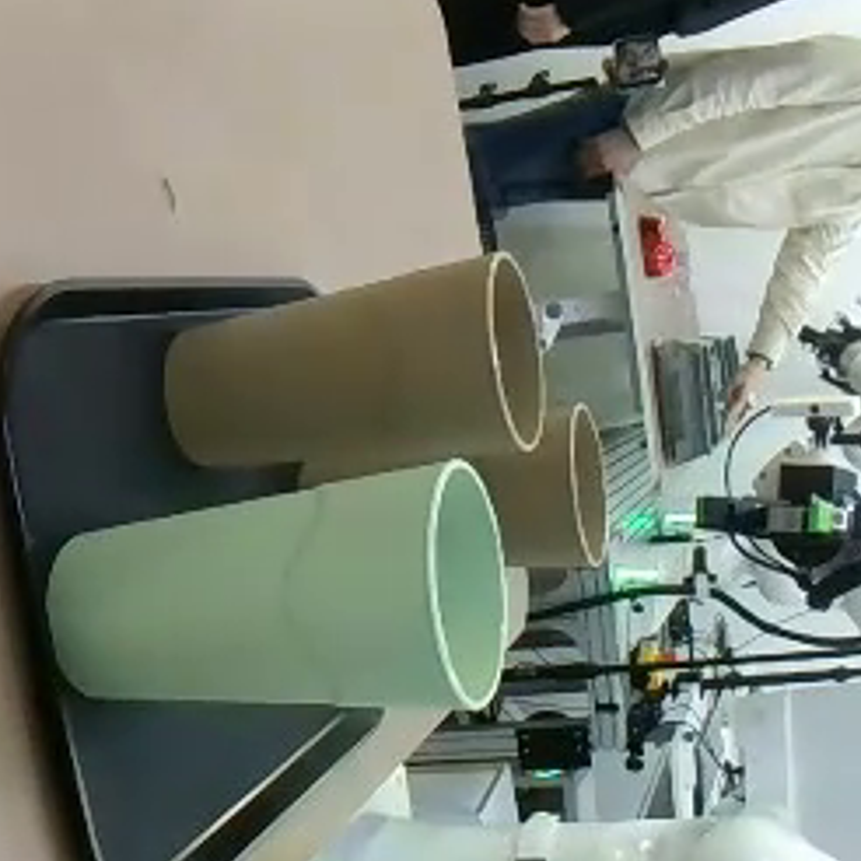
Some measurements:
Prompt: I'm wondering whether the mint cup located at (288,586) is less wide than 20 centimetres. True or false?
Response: True

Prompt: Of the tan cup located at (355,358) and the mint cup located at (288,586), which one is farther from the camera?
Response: The tan cup is further away.

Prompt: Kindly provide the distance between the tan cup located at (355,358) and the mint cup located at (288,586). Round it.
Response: About 14 centimetres, straight-line.

